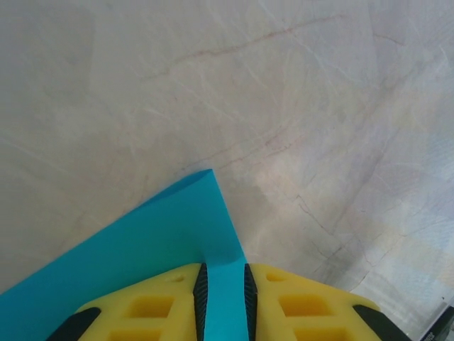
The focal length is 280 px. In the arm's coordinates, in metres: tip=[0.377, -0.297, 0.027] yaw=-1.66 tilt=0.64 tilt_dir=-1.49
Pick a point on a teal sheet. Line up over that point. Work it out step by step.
Teal sheet: at (183, 226)
Going straight down, the gripper lands at: (217, 269)
Error right in the picture ≈ -0.012 m
Error up in the picture ≈ 0.021 m
Picture right, in the arm's axes = (cos(yaw), sin(yaw)) = (cos(-1.66), sin(-1.66)) = (-0.089, -0.996)
Picture up, in the arm's axes = (-sin(yaw), cos(yaw)) = (0.996, -0.089)
Move = error right × picture right + error up × picture up = -0.012 × (-0.089, -0.996) + 0.021 × (0.996, -0.089) = (0.022, 0.010) m
New position = tip + move = (0.377, -0.297) + (0.022, 0.010) = (0.399, -0.287) m
Length of the move = √(0.022² + 0.010²) = 0.024 m
Lined up to begin with (within 0.02 m)? 0.024 ≥ 0.02, so no
